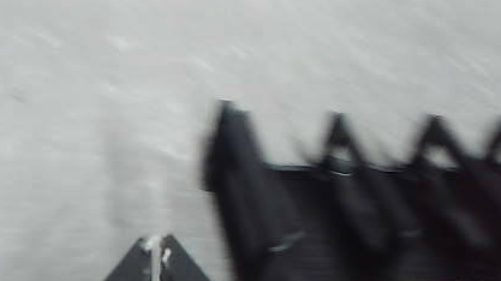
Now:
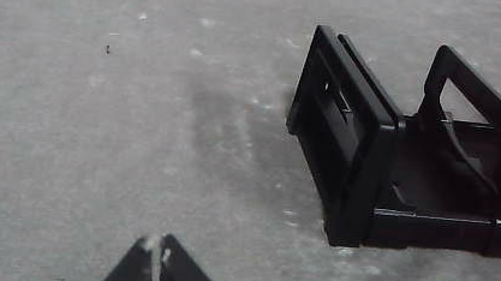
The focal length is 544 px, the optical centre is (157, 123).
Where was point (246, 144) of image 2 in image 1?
[162, 210]
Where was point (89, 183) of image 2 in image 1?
out of view
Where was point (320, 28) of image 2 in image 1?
[227, 100]
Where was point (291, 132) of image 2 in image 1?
[206, 189]
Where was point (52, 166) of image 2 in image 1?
out of view
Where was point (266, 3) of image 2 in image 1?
[181, 9]
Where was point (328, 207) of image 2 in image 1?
out of view
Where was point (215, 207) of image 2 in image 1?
out of view
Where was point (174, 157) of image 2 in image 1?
[91, 239]
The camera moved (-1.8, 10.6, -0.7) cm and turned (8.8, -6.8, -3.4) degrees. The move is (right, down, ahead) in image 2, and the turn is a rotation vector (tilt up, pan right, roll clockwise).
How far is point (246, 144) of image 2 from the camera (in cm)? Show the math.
Match in image 1: (162, 210)
Lens distortion: small
Without the rotation = (162, 210) rotated by (-8.8, 6.8, 3.4) degrees = (220, 302)
Parallax in y = 302 - 144 = 158 px
Pixels from centre = 302 - 123 = 179 px
Depth = (focal length × move down - pixels from centre × move ahead) / parallax = (544 × 10.6 - 179 × (-0.7)) / 158 = (5766.4 - (-125.3)) / 158 = 5891.7 / 158 = 37.3 cm
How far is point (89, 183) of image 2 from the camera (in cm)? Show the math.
Match in image 1: out of view, so can't triangulate
Depth by eye ≈ 31.7 cm
